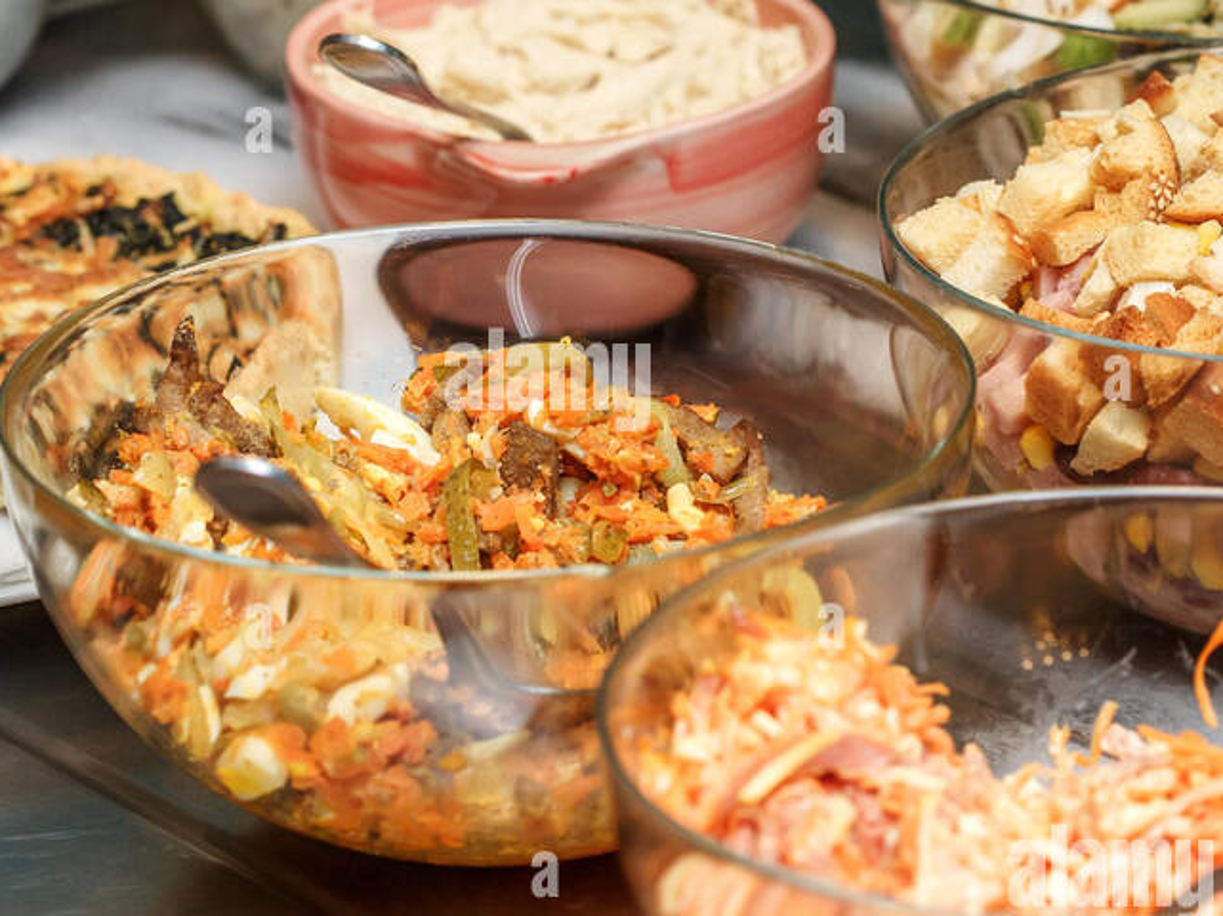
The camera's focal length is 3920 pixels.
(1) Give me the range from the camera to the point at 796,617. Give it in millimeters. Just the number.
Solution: 851
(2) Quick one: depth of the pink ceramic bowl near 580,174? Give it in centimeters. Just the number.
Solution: 110.1
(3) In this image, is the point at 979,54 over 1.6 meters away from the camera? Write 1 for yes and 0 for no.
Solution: 0
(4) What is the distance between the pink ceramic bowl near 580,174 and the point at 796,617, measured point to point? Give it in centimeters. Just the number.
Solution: 27.8
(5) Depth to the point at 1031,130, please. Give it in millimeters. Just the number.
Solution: 1047
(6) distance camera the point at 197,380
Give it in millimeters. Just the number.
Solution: 989
